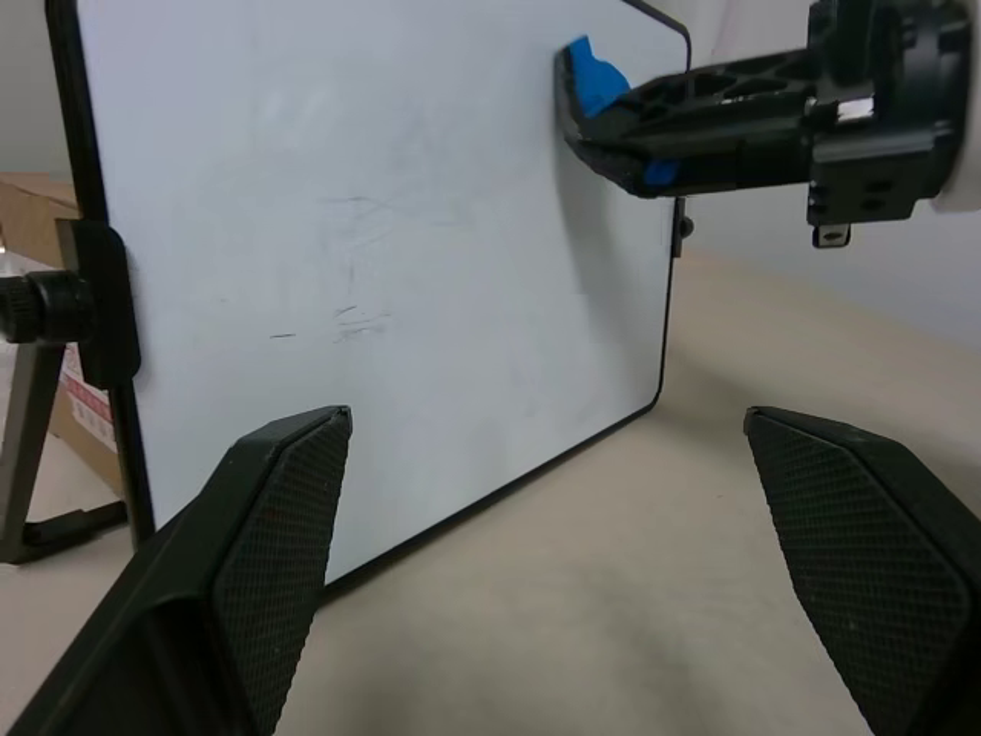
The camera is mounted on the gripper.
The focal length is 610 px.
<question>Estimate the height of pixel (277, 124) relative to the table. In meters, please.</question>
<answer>about 0.139 m</answer>
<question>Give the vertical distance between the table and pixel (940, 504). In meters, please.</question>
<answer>about 0.114 m</answer>
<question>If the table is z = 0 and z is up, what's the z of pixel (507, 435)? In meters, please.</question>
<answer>about 0.030 m</answer>
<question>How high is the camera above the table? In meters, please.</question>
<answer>about 0.148 m</answer>
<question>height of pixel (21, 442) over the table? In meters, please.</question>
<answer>about 0.062 m</answer>
